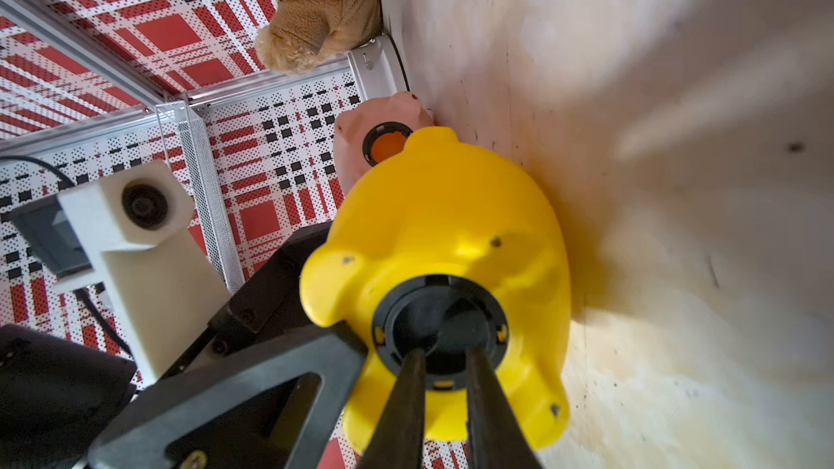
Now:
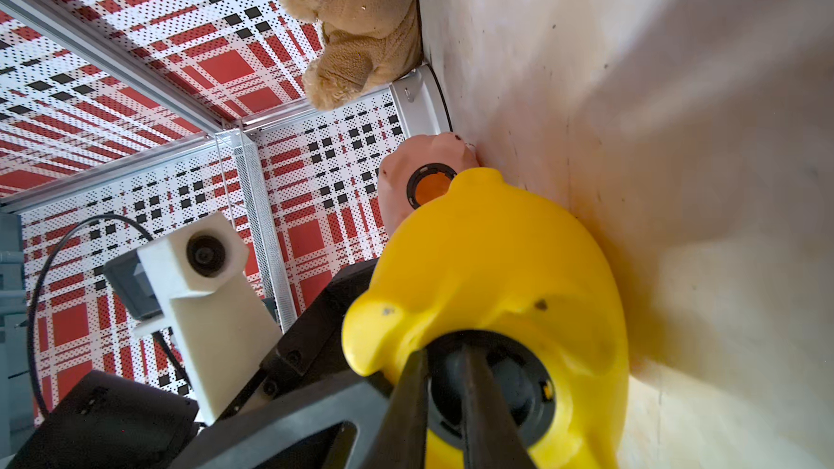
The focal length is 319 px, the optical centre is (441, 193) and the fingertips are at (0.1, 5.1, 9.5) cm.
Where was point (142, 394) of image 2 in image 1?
[70, 349]
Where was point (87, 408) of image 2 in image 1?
[4, 361]
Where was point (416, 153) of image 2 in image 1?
[373, 112]
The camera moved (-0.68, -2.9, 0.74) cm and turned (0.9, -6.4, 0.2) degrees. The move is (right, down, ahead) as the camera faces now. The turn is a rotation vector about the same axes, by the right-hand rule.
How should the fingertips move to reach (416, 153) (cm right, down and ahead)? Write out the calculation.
In image 1: (373, 112)
Lens distortion: small
Without the rotation = (373, 112) rotated by (-0.9, 6.4, -0.2) degrees = (409, 119)
Shift in y = 119 - 153 = -34 px
Pixels from centre = 119 - 193 = -74 px
Depth = (focal length * move down - pixels from centre * move ahead) / shift = (319 * (-2.9) - (-74) * 0.74) / (-34) = (-925.1 - (-54.76)) / (-34) = -870.34 / (-34) = 25.6 cm
Right of the camera ≈ -2.0 cm
Down from the camera ≈ -3.0 cm
From the fingertips = (right, down, depth) - fingertips = (-2.0, -3.0, 25.6) - (0.1, 5.1, 9.5) = (-2.1, -8.1, 16.1) cm
Would the fingertips close on that exact spot? no
